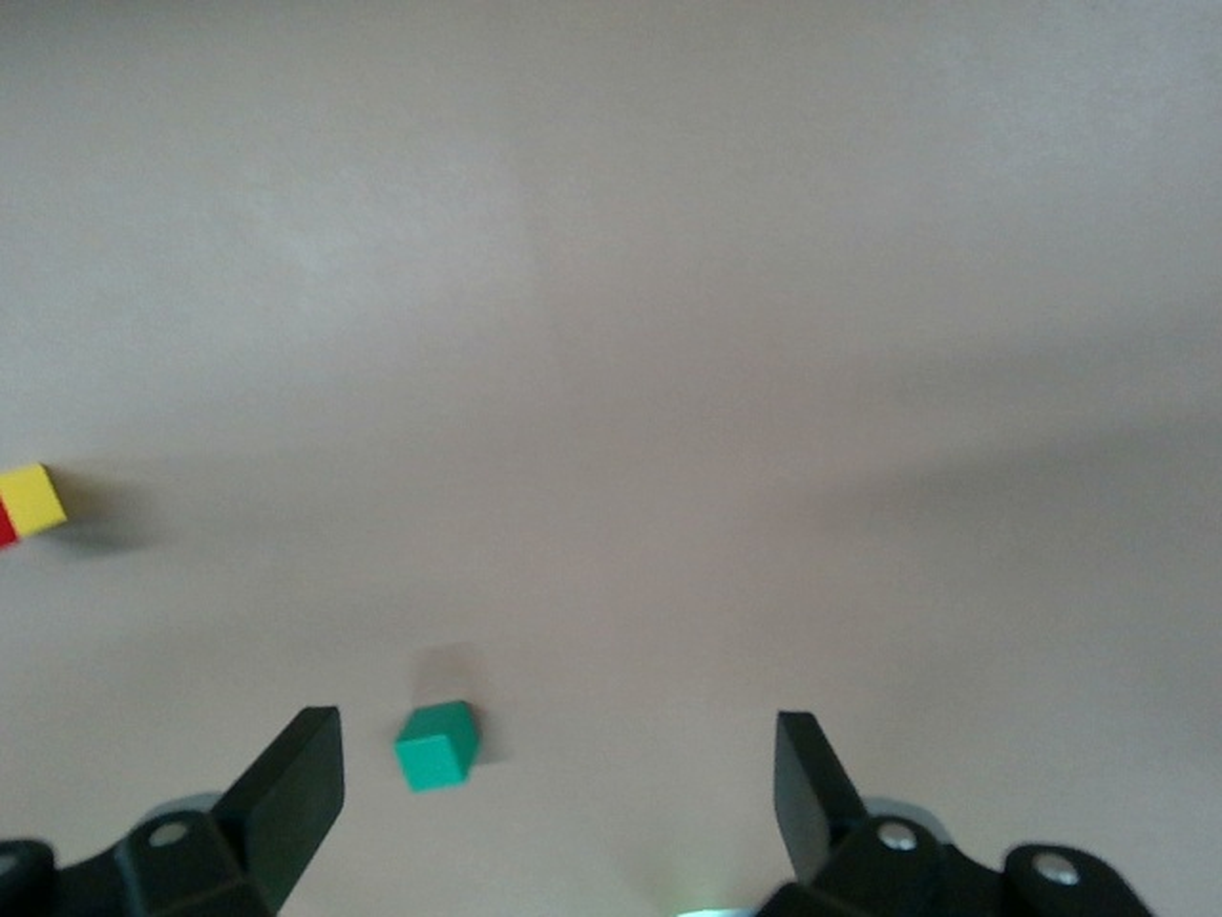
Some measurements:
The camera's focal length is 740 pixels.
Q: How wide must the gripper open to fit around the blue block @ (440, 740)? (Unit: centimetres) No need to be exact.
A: 7
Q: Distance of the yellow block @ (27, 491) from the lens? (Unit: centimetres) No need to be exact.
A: 58
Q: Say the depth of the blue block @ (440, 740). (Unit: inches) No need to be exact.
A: 23
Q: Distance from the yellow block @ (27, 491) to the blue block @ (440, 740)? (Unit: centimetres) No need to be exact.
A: 38
